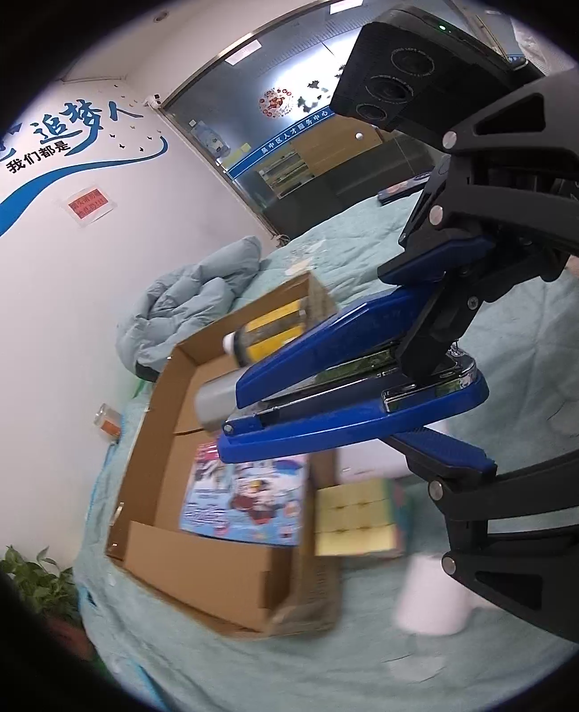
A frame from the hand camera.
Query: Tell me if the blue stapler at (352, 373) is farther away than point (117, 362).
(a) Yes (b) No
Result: b
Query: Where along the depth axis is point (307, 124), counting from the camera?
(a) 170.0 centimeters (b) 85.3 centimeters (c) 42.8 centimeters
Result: a
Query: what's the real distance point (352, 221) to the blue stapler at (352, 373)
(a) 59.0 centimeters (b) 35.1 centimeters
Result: a
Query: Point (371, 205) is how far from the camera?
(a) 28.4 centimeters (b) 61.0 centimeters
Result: b
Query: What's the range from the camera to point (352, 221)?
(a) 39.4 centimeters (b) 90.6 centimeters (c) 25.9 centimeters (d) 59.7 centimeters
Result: d
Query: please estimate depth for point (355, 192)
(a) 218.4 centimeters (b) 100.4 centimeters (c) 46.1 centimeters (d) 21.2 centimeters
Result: a
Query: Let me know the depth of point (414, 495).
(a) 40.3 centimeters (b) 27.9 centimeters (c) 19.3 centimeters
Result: c
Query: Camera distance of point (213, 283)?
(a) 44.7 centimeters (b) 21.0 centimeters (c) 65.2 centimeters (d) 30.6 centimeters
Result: c
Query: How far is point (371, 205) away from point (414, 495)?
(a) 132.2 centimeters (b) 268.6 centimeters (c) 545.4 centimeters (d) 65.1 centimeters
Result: d
